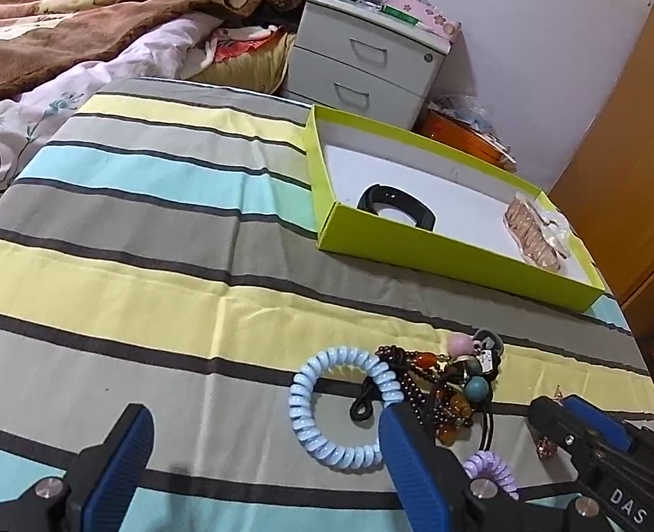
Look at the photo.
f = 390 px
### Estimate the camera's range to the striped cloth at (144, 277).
approx. 0.172 m

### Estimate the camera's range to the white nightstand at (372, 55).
approx. 0.915 m

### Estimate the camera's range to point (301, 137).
approx. 0.326 m

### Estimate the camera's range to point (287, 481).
approx. 0.131 m

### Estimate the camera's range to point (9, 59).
approx. 0.382 m

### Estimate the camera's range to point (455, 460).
approx. 0.087 m

